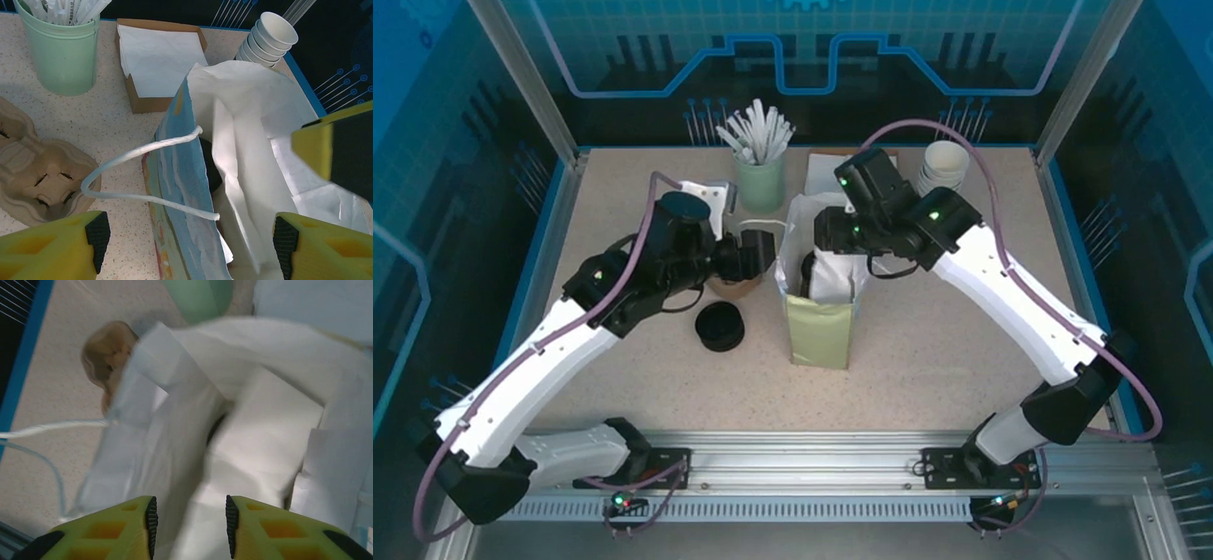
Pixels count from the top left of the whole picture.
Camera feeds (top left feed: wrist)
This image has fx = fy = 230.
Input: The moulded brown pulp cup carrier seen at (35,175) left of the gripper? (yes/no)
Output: Yes
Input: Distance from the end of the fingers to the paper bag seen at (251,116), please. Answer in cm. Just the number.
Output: 22.6
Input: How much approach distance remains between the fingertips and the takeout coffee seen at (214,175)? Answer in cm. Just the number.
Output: 18.9
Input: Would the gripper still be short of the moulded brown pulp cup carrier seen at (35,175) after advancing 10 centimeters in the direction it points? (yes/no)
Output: Yes
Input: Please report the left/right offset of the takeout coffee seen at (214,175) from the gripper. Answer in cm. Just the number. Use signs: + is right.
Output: +3.3
